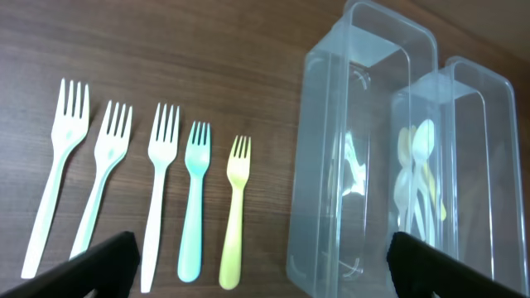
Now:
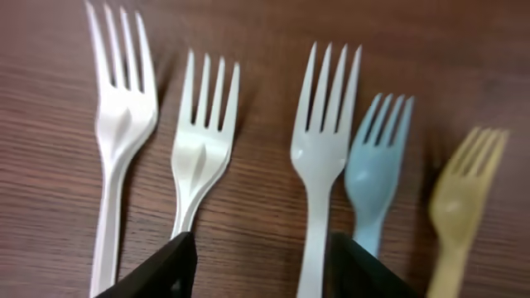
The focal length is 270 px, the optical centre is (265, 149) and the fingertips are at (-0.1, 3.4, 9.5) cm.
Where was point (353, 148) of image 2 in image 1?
[187, 145]
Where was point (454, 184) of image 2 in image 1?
[235, 161]
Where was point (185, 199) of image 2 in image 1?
[101, 171]
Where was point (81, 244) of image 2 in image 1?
[30, 204]
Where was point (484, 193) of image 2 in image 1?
[248, 165]
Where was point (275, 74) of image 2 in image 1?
[149, 113]
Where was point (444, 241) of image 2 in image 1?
[232, 186]
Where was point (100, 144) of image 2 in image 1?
[54, 143]
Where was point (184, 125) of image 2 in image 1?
[102, 135]
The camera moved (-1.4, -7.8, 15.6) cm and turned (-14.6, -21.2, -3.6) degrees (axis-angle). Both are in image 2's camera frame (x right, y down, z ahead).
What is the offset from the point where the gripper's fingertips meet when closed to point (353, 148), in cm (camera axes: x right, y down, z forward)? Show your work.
In image 1: (187, 145)
Lens distortion: small
Corrected for the turn = (187, 145) rotated by (14.6, 21.2, 3.6) degrees = (291, 73)
Parallax in y = 73 − 148 = -75 px
Pixels from centre = 73 − 149 = -76 px
Depth = (focal length × move down − pixels from centre × move ahead) / parallax = (270 × (-7.8) − (-76) × 15.6) / (-75) = (-2106 − (-1185.6)) / (-75) = -920.4 / (-75) = 12.3 cm
Right of the camera = (x − centre x) × depth / focal length = (353 − 265) × 12.3 / 270 = 4.0 cm
Down from the camera = (y − centre y) × depth / focal length = (148 − 149) × 12.3 / 270 = 0.0 cm
From the fingertips = (right, down, depth) − fingertips = (4.0, 0.0, 12.3) − (-0.1, 3.4, 9.5) = (4.1, -3.4, 2.8) cm
Between the fingers? no
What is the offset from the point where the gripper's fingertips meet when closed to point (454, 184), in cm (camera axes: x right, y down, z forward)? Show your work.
In image 1: (235, 161)
Lens distortion: small
Corrected for the turn = (235, 161) rotated by (14.6, 21.2, 3.6) degrees = (339, 91)
Parallax in x = 339 − 454 = -115 px
Pixels from centre = 339 − 265 = 74 px
Depth = (focal length × move right − pixels from centre × move ahead) / parallax = (270 × (-1.4) − 74 × 15.6) / (-115) = (-378 − 1154.4) / (-115) = -1532.4 / (-115) = 13.3 cm
Right of the camera = (x − centre x) × depth / focal length = (454 − 265) × 13.3 / 270 = 9.3 cm
Down from the camera = (y − centre y) × depth / focal length = (184 − 149) × 13.3 / 270 = 1.7 cm
From the fingertips = (right, down, depth) − fingertips = (9.3, 1.7, 13.3) − (-0.1, 3.4, 9.5) = (9.4, -1.7, 3.8) cm
Between the fingers? no
